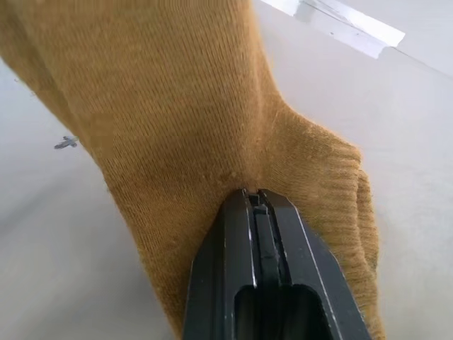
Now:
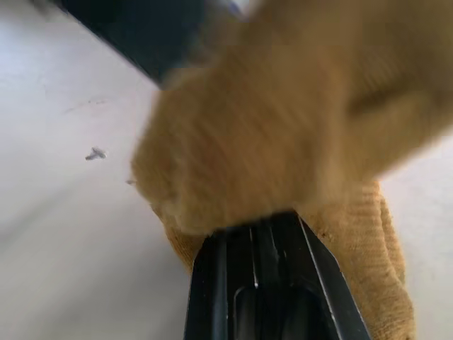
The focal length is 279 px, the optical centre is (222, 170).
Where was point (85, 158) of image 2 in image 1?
[55, 147]
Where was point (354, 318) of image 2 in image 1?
on the gripper
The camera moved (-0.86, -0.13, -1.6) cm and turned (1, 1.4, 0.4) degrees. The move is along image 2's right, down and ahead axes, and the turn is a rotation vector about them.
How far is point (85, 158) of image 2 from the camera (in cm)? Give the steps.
In image 1: (55, 147)
Lens distortion: small
Corrected for the turn = (55, 147) rotated by (-1, -1.4, -0.4) degrees = (46, 153)
Parallax in x = 46 - 85 = -39 px
Pixels from centre = 46 - 222 = -176 px
Depth = (focal length × move right - pixels from centre × move ahead) / parallax = (279 × (-0.86) - (-176) × (-1.6)) / (-39) = (-239.94 - 281.6) / (-39) = -521.54 / (-39) = 13.4 cm
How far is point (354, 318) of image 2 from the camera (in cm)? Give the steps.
In image 1: it moves with the camera, so can't triangulate
Depth ≈ 5.5 cm
